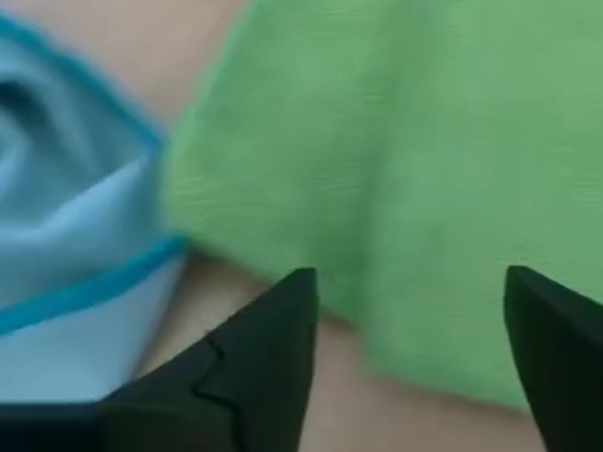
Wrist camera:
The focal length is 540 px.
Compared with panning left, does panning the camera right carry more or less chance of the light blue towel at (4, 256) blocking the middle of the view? Less
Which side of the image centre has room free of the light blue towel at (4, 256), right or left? Right
